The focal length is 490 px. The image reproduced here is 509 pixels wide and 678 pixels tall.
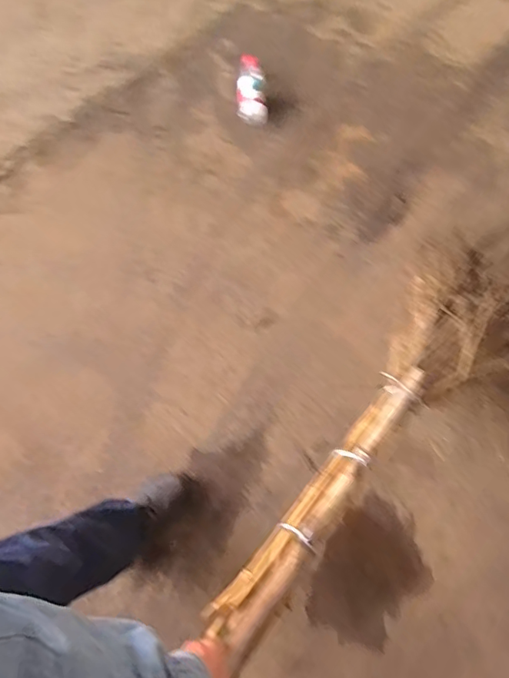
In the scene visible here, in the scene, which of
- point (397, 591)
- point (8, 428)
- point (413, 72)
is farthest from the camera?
point (413, 72)

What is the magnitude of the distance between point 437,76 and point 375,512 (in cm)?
128.2

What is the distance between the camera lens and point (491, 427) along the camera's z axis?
3.647ft

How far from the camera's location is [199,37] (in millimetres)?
1553

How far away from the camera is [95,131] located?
142.2cm

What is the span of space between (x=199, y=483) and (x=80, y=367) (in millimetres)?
410

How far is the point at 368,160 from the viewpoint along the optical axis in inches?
55.09

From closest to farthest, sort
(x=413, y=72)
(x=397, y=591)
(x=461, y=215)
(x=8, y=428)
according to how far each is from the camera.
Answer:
(x=397, y=591)
(x=8, y=428)
(x=461, y=215)
(x=413, y=72)

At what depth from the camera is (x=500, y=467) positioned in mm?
1101

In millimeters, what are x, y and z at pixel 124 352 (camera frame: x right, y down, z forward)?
(-324, 33, 1228)

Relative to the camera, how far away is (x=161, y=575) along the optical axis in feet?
3.509

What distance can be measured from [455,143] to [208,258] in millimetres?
798

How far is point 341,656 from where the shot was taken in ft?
3.425

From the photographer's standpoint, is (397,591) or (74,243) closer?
(397,591)

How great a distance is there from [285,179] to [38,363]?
2.685ft

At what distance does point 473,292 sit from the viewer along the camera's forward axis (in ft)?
4.028

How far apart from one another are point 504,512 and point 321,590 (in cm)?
43.8

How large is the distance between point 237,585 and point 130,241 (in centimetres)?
91.6

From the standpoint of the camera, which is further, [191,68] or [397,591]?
[191,68]

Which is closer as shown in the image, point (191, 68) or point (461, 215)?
point (461, 215)

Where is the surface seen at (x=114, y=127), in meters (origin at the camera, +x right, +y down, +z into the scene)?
(-0.409, -0.618, 1.445)

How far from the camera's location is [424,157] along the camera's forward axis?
1.416 m

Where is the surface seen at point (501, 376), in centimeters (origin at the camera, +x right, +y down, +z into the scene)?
(55.4, 8.4, 110.5)
